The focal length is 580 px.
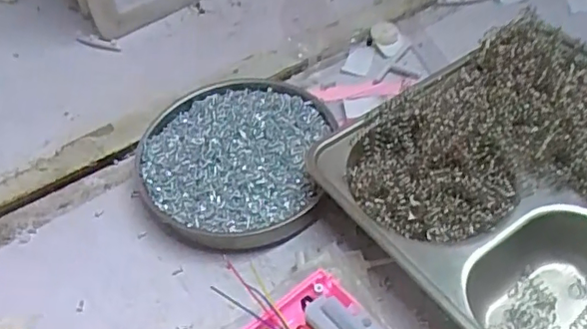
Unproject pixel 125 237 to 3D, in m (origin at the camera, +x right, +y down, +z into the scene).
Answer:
(-0.108, 0.047, 0.373)

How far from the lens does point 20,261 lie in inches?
14.60

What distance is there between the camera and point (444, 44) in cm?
48.0

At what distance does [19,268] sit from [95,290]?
2.21 inches

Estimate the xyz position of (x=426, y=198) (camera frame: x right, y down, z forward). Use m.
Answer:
(0.075, 0.019, 0.328)

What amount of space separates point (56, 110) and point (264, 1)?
19.9cm

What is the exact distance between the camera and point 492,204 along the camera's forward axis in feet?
1.059

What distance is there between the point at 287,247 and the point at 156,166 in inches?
3.94

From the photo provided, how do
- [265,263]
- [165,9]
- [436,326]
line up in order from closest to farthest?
[436,326] → [265,263] → [165,9]

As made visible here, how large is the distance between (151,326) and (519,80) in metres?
0.265

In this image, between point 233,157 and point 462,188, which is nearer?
point 462,188

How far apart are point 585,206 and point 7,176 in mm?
376

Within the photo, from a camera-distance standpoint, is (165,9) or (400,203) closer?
(400,203)

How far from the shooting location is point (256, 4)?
1.675 feet

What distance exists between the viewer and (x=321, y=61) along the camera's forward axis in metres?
0.463

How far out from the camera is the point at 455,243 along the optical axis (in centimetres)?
31.1

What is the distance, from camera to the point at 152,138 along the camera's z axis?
395mm

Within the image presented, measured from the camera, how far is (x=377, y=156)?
353 mm

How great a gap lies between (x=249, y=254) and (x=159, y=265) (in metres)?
0.056

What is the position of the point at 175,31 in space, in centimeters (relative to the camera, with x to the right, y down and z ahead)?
(-10.0, -11.3, 49.1)

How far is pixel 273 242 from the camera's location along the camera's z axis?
359 mm

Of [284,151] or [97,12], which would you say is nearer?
[284,151]

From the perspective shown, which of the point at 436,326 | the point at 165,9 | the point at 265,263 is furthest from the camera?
the point at 165,9
